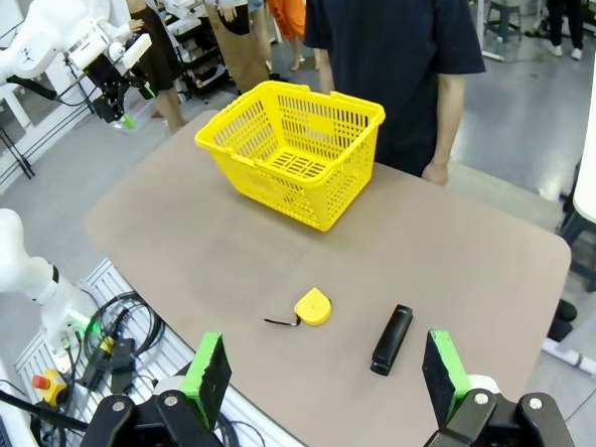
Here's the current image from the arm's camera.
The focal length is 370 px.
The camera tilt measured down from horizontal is 49 degrees.
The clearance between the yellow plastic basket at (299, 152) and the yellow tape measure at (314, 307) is 12 cm.
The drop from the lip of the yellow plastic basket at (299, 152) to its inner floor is 19 cm.
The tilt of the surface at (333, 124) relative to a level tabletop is 82 degrees.
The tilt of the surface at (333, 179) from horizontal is 75 degrees.
